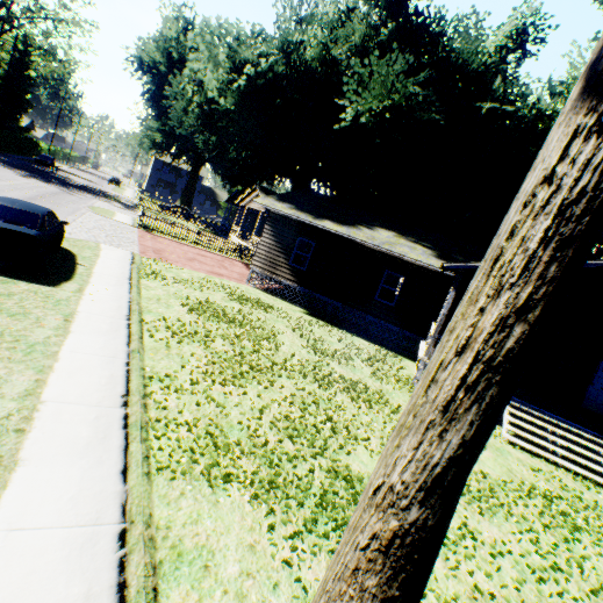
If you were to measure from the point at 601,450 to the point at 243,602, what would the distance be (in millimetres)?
12228

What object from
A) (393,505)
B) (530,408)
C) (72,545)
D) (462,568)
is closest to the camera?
(393,505)

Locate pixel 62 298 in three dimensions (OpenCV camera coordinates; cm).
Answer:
(-595, -11, 945)

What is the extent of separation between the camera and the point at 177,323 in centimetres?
1096

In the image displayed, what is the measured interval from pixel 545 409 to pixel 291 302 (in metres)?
12.3

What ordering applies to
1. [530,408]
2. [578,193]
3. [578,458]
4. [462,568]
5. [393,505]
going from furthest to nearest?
[530,408] → [578,458] → [462,568] → [393,505] → [578,193]

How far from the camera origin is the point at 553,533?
23.8 feet

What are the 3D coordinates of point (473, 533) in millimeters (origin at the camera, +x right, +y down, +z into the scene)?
(2864, 3842, 6307)

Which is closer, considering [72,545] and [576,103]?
[576,103]

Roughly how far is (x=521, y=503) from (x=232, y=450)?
6291mm

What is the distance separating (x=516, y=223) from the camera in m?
2.13

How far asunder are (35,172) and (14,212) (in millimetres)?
37025

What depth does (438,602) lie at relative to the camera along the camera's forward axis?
4766 mm

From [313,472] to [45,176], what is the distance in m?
46.1

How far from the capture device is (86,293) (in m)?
10.4

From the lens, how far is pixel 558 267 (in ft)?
6.47

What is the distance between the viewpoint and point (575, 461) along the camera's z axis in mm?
11731

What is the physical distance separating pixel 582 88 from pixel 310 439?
667cm

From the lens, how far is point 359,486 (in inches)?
256

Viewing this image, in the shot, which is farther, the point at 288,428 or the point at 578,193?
the point at 288,428

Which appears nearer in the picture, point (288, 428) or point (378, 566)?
point (378, 566)

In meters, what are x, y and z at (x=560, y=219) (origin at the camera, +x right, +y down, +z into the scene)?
(1.41, -0.45, 1.96)

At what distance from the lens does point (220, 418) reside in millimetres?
6974
